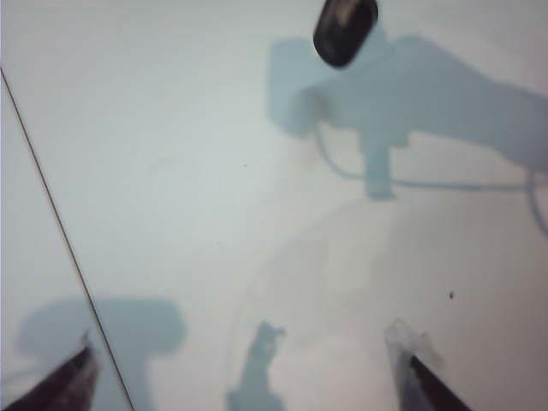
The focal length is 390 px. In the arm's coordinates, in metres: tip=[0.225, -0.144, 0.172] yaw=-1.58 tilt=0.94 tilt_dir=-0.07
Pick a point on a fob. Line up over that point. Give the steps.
Fob: at (344, 29)
Going straight down, the gripper lands at: (240, 375)
Gap right in the image ≈ 0.045 m
Gap up in the image ≈ 0.176 m
Image right, in the arm's axes = (cos(yaw), sin(yaw)) = (cos(-1.58), sin(-1.58)) = (-0.009, -1.000)
Image up, in the arm's axes = (-sin(yaw), cos(yaw)) = (1.000, -0.009)
Move = gap right × image right + gap up × image up = 0.045 × (-0.009, -1.000) + 0.176 × (1.000, -0.009) = (0.176, -0.047) m
Target = tip + move = (0.225, -0.144) + (0.176, -0.047) = (0.401, -0.191) m
Distance to move = √(0.176² + (-0.047)²) = 0.182 m
Lined up before the move (within 0.02 m)? 0.182 ≥ 0.02, so no
